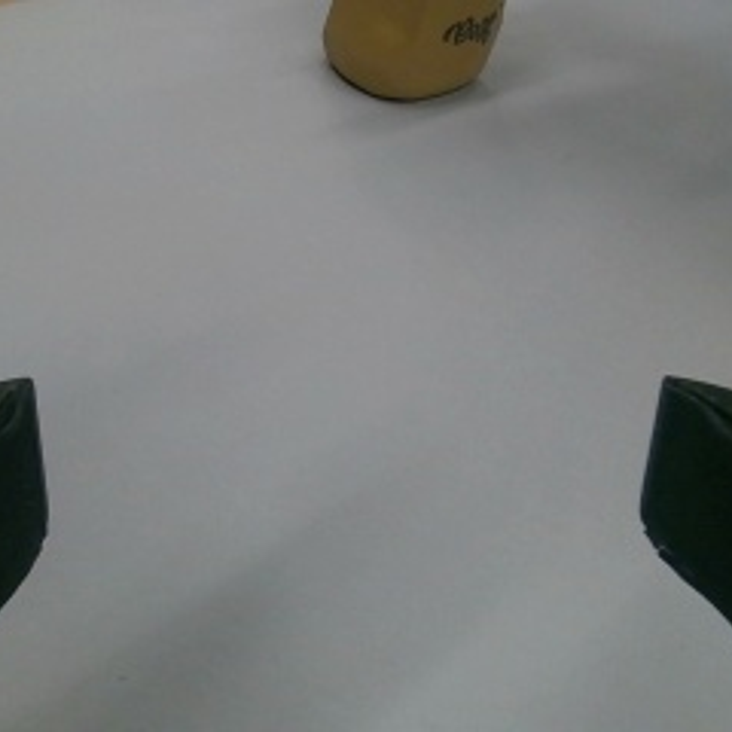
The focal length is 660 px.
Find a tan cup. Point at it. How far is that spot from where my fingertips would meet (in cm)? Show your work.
Where the fingertips would meet: pixel (328, 410), depth ≈ 11.4 cm
Tan cup: pixel (407, 47), depth ≈ 29.5 cm
Forward = object depth - fingertip depth = 29.5 - 11.4 = 18.1 cm
Right of the fingertips ≈ 5.1 cm
Down from the fingertips ≈ -15.0 cm
Straight-line distance = sqrt(forward^2 + right^2 + down^2) = sqrt(18.1^2 + 5.1^2 + (-15.0)^2) = 24.1 cm
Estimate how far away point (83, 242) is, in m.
0.225
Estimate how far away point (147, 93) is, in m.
0.299
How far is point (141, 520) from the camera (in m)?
0.159
